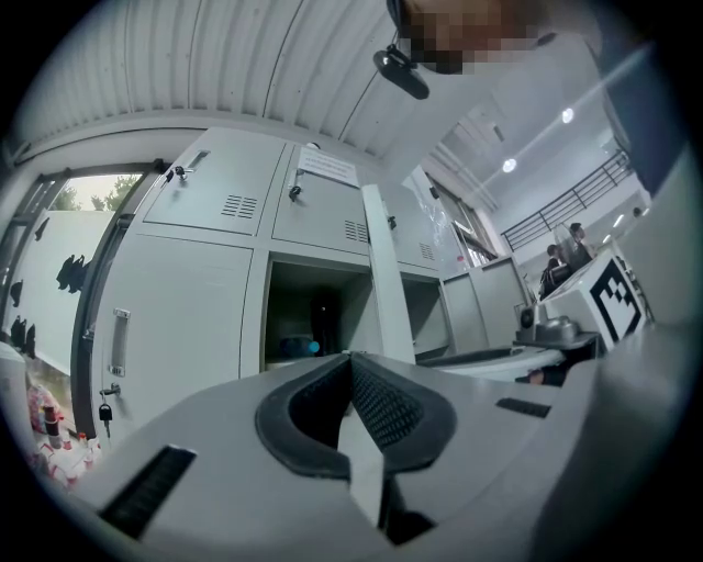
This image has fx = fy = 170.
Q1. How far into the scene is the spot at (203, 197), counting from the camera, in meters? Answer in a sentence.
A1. The spot at (203, 197) is at a depth of 0.270 m.

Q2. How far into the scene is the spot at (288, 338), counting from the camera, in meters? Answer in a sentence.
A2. The spot at (288, 338) is at a depth of 0.501 m.

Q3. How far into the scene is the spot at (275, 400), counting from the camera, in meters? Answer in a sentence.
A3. The spot at (275, 400) is at a depth of 0.056 m.

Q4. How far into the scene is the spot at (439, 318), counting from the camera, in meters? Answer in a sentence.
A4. The spot at (439, 318) is at a depth of 0.551 m.

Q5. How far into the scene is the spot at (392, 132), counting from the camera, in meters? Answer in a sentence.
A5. The spot at (392, 132) is at a depth of 1.249 m.

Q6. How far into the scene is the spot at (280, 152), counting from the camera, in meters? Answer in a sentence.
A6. The spot at (280, 152) is at a depth of 0.429 m.

